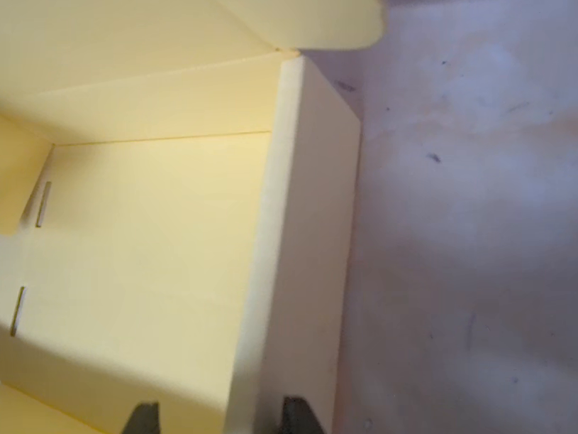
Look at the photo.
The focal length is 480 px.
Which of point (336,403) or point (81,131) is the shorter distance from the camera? Point (336,403) is in front.
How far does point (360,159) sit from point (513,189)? About 3.8 centimeters, straight-line.
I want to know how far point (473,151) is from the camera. Close to 12.6 centimeters.
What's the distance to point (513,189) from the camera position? 12.1 centimeters, roughly.
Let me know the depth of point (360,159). 13.9 centimeters from the camera.
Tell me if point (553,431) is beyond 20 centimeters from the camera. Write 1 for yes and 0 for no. 0
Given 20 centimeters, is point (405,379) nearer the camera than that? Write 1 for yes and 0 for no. 1
